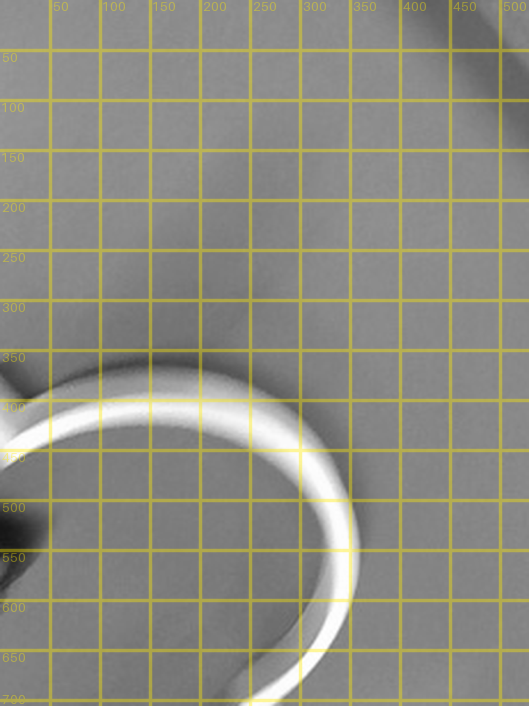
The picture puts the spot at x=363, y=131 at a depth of 315 mm.
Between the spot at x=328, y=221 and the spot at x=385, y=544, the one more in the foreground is the spot at x=328, y=221.
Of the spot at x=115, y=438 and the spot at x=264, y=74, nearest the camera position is the spot at x=264, y=74.
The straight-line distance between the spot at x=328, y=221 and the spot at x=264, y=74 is 59 mm.
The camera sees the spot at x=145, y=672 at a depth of 401 mm.
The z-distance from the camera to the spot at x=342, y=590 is 364 mm.
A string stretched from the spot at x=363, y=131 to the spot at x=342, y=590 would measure 182 mm.
